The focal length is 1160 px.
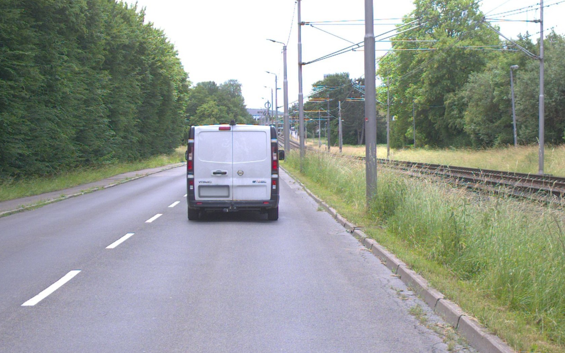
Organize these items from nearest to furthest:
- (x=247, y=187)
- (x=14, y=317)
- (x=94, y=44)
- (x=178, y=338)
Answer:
(x=178, y=338)
(x=14, y=317)
(x=247, y=187)
(x=94, y=44)

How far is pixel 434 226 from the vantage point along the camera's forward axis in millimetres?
16189

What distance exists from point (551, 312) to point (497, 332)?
0.90 m

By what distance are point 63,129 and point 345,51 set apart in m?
13.8

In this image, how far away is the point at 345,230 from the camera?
67.4 feet

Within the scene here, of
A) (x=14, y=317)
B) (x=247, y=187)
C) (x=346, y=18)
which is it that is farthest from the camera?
(x=346, y=18)

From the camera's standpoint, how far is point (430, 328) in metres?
9.75

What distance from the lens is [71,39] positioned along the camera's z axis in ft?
170

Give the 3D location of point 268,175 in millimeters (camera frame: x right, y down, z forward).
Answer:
(-261, -16, 22258)

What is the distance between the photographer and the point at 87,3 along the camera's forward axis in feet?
182

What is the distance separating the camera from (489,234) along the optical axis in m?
13.7

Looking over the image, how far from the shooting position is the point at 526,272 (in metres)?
10.7

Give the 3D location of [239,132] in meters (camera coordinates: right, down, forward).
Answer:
(-0.82, -0.83, 22.26)

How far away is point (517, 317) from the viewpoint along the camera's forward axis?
9.63 metres

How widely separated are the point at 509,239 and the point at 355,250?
3.68 m

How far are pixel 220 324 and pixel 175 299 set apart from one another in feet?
4.98

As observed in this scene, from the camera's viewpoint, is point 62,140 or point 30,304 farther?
point 62,140

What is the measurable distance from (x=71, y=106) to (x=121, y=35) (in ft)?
77.3

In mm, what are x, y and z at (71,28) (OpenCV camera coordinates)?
(-10458, -7274, 57403)

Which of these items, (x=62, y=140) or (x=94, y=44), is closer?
(x=62, y=140)

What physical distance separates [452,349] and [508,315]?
1128 mm

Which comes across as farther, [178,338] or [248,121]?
[248,121]

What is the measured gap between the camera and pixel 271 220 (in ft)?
75.2
